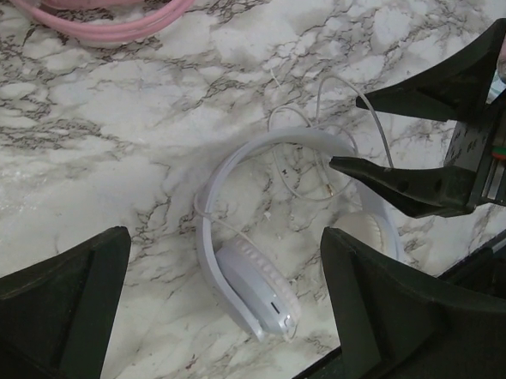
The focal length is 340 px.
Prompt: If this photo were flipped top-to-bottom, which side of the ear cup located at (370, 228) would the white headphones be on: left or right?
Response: Left.

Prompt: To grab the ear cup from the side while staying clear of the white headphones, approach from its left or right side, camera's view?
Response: Right.

